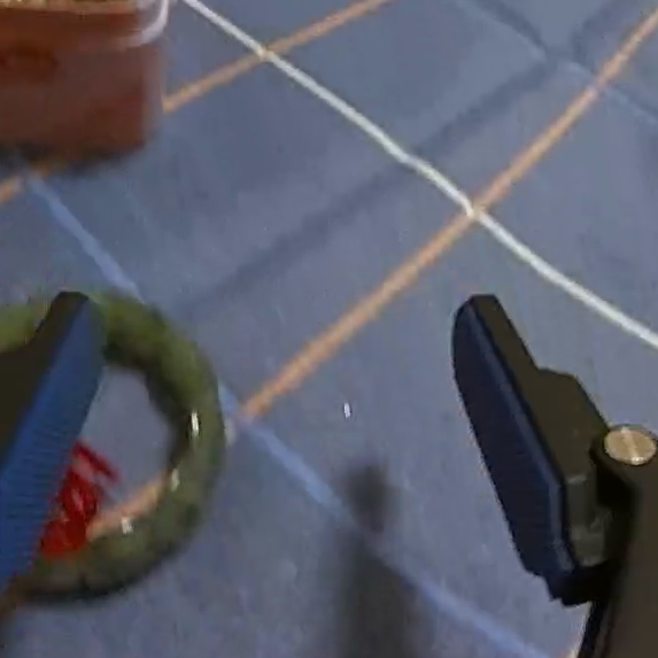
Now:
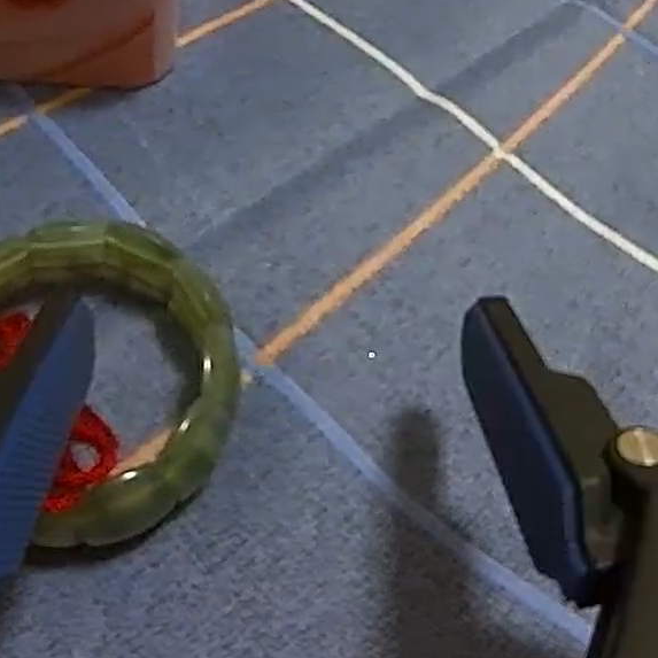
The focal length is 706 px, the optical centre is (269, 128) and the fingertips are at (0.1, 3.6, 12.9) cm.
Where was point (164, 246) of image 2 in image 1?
[154, 310]
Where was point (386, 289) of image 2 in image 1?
[362, 347]
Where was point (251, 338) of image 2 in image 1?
[235, 395]
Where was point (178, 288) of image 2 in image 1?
[167, 351]
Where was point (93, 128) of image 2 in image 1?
[86, 193]
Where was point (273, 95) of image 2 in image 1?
[257, 159]
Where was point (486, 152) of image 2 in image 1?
[459, 212]
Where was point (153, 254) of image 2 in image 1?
[143, 318]
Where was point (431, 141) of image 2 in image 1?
[407, 202]
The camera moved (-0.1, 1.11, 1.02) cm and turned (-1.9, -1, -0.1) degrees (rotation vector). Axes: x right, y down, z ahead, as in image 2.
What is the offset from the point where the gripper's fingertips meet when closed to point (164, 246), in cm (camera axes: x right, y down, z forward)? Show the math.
Match in image 1: (154, 310)
Lens distortion: too large to triangulate
Estimated depth ≈ 13.9 cm
Right of the camera = (x - centre x) * depth / focal length = (164 - 269) * 13.9 / 706 = -2.1 cm
Down from the camera = (y - centre y) * depth / focal length = (246 - 128) * 13.9 / 706 = 2.3 cm
Offset = (right, down, depth) - fingertips = (-2.1, 2.3, 13.9) - (0.1, 3.6, 12.9) = (-2.2, -1.3, 1.0) cm
Between the fingers? maybe
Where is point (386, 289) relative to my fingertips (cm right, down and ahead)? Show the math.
Match in image 1: (362, 347)
Lens distortion: too large to triangulate
Estimated depth ≈ 15.2 cm
Right of the camera ≈ 2.6 cm
Down from the camera ≈ 3.6 cm
Offset = (right, down, depth) - fingertips = (2.6, 3.6, 15.2) - (0.1, 3.6, 12.9) = (2.5, 0.0, 2.3) cm
Between the fingers? no
